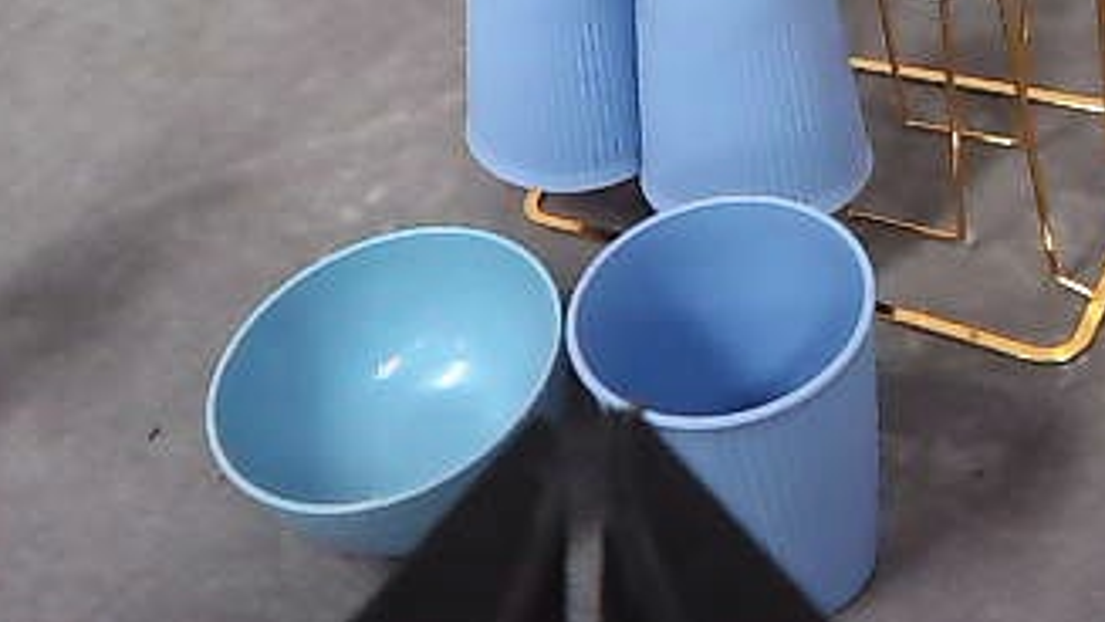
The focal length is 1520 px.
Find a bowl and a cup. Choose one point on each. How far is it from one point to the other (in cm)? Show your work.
Bowl: at (373, 383), depth ≈ 53.5 cm
Cup: at (721, 322), depth ≈ 44.7 cm
Gap in the image plane ≈ 11.9 cm
Depth gap = 53.5 - 44.7 = 8.8 cm
Straight-line distance = √(gap in the image plane² + depth gap²) = √(11.9² + 8.8²) = 14.8 cm
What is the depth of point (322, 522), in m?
0.452
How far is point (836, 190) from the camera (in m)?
0.515
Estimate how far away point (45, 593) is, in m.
0.524
